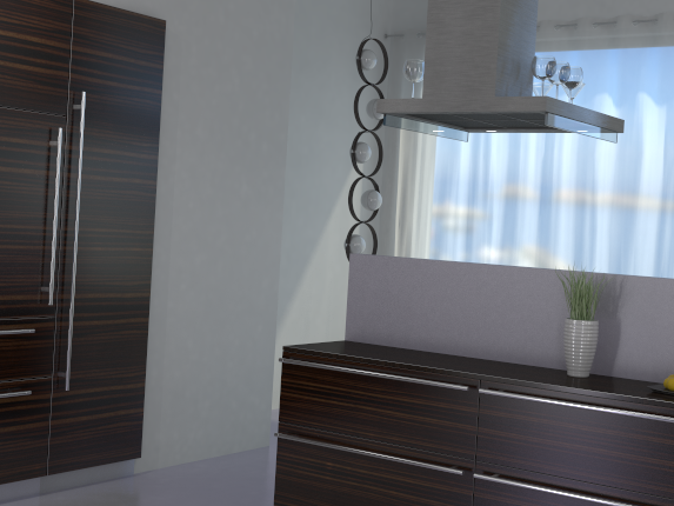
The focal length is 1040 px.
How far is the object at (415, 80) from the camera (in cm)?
543.8
